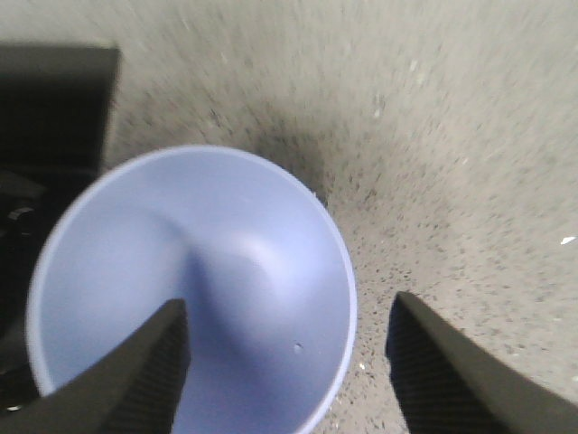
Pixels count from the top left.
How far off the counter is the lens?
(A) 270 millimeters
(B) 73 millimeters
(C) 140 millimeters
(A) 270 millimeters

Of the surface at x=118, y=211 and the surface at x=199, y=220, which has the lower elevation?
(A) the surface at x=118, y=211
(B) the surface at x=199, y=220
(B) the surface at x=199, y=220

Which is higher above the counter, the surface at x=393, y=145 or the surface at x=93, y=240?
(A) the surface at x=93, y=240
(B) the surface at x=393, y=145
(A) the surface at x=93, y=240

